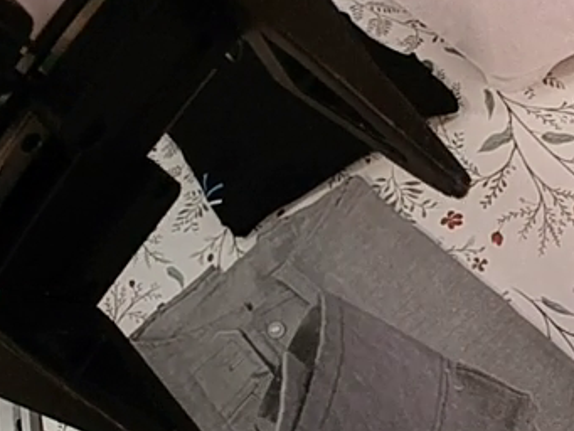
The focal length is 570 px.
Point (x=135, y=98) is how far from the camera?
(a) 0.061 m
(b) 0.093 m
(c) 0.214 m
(d) 0.141 m
d
Could you estimate how far point (x=318, y=201) is from the camera?
(a) 0.486 m
(b) 2.223 m
(c) 1.039 m
a
What depth does the camera see point (x=544, y=273) at?
(a) 0.903 m
(b) 0.589 m
(c) 0.384 m
(d) 0.250 m
c
Verify: point (x=238, y=356) has smaller depth from the camera than point (x=241, y=182).
(a) Yes
(b) No
a
Is point (x=177, y=411) less than 0.3 m away from where the picture was taken?
(a) No
(b) Yes
b
